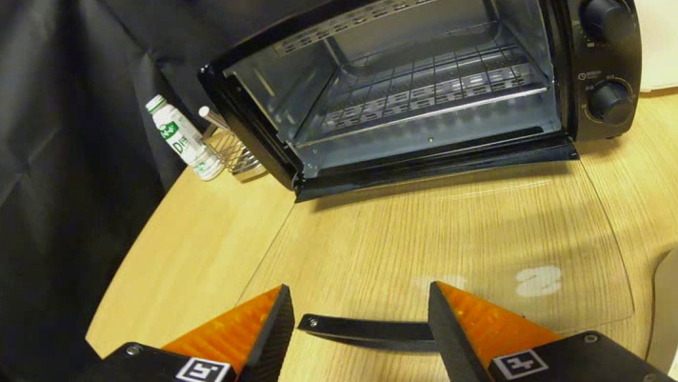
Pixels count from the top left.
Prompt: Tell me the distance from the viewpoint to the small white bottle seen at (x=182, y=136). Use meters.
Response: 0.461

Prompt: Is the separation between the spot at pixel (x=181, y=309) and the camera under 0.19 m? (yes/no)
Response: No

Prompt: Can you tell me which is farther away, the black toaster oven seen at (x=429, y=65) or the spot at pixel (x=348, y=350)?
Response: black toaster oven seen at (x=429, y=65)

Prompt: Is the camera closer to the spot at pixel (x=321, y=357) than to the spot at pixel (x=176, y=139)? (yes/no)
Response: Yes

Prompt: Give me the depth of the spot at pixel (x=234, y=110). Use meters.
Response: 0.251

